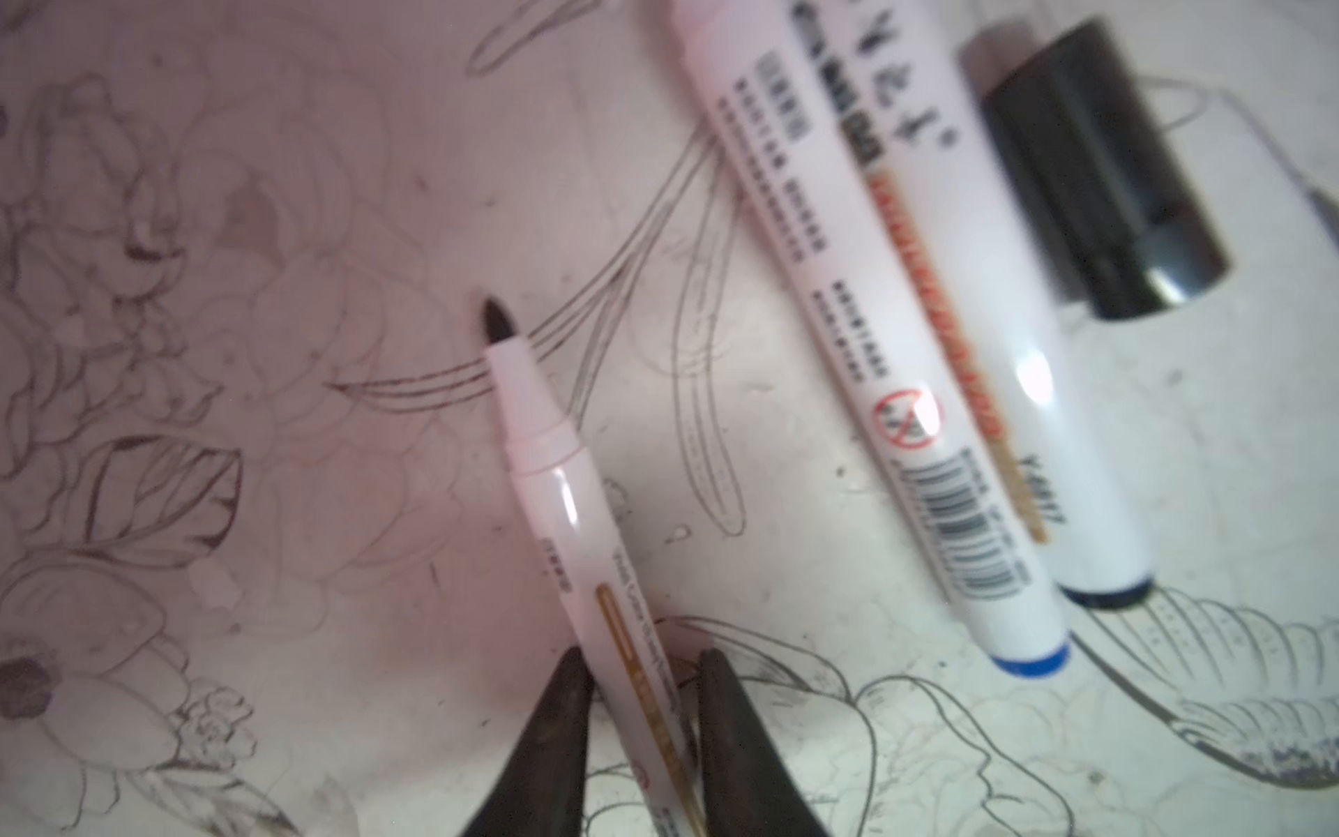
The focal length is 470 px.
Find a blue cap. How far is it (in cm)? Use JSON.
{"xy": [1043, 667], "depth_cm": 7.4}
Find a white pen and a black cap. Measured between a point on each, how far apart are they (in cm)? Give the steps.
White pen: pixel (555, 478), depth ≈ 7.5 cm
Black cap: pixel (1127, 236), depth ≈ 6.0 cm
Gap in the image plane ≈ 8.2 cm
Depth gap = 7.5 − 6.0 = 1.5 cm
Distance = √(gap in the image plane² + depth gap²) = √(8.2² + 1.5²) = 8.3 cm
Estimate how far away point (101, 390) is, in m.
0.089
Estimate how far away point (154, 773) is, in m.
0.116
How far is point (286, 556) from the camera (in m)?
0.096
